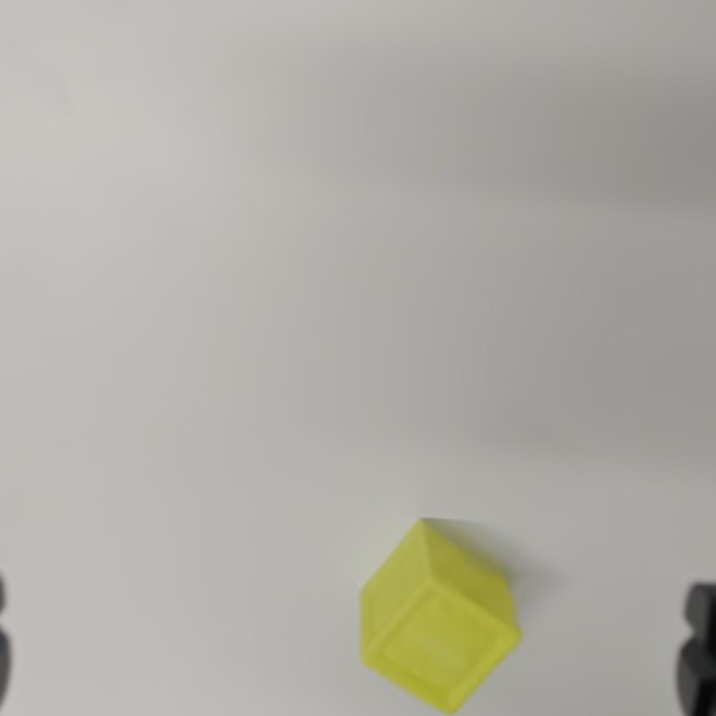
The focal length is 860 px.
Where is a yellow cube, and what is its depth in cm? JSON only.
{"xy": [437, 616], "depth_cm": 39.6}
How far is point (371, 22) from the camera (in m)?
0.36
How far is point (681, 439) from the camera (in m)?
0.42
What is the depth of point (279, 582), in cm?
45.0
